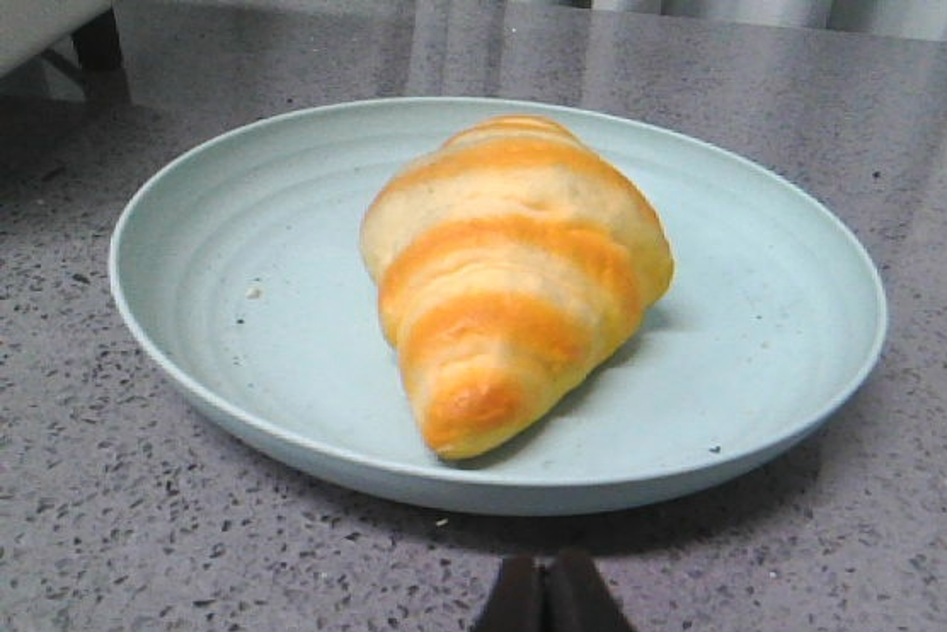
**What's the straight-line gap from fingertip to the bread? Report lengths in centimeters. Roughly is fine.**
10 centimetres.

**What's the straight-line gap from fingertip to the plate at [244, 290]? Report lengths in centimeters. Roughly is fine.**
16 centimetres.

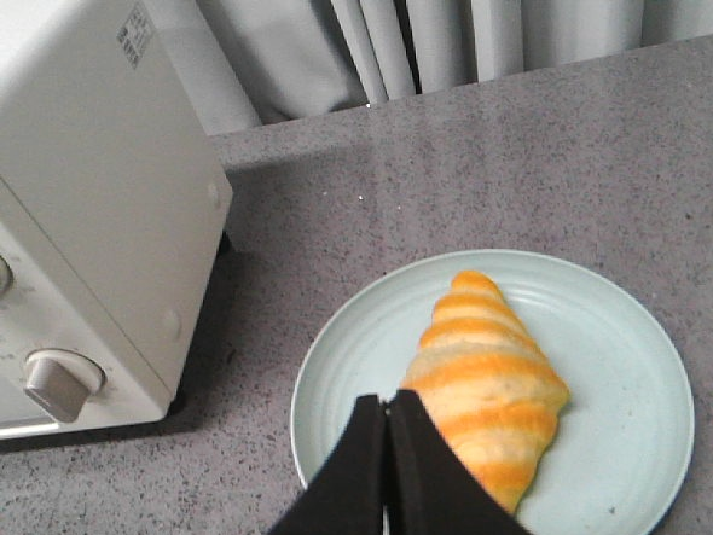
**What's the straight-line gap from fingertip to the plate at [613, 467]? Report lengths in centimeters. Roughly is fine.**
21 centimetres.

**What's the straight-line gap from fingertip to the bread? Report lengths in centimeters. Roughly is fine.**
17 centimetres.

